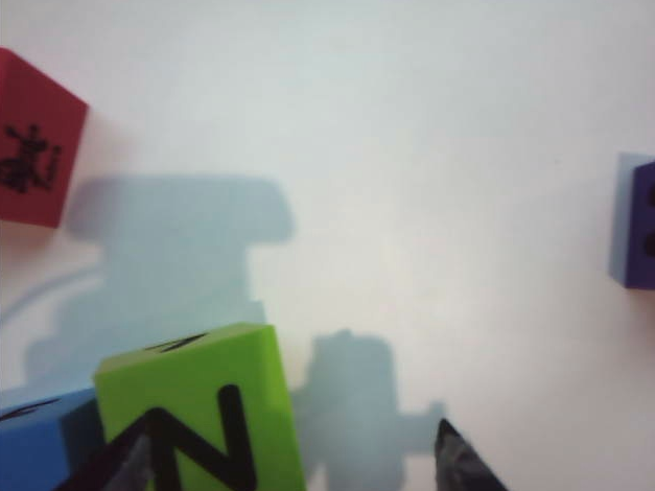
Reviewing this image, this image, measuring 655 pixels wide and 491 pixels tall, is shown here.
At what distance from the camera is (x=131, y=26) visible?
0.631 feet

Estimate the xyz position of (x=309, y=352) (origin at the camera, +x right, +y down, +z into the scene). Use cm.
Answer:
(-0.7, 4.2, 18.7)

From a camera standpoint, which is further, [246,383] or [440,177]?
[440,177]

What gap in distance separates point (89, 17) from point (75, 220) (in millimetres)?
82

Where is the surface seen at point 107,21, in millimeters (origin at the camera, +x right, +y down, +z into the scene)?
(-88, -90, 193)

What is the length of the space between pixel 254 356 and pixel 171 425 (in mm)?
30

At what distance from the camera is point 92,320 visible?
0.187 m

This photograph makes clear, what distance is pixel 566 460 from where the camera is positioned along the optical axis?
18.7cm

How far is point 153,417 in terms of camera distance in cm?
13.5

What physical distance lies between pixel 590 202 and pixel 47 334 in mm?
221

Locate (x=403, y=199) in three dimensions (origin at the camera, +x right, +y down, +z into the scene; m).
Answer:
(0.031, -0.019, 0.190)

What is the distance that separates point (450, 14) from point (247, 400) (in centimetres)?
16.7

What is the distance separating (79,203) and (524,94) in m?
0.183

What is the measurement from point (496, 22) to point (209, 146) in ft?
0.418

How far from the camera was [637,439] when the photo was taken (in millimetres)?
188

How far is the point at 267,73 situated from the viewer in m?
0.192

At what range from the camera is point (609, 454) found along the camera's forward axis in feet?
0.615

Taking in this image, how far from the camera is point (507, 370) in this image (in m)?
0.188

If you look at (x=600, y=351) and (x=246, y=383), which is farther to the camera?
(x=600, y=351)

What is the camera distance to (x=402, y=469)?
0.610 ft
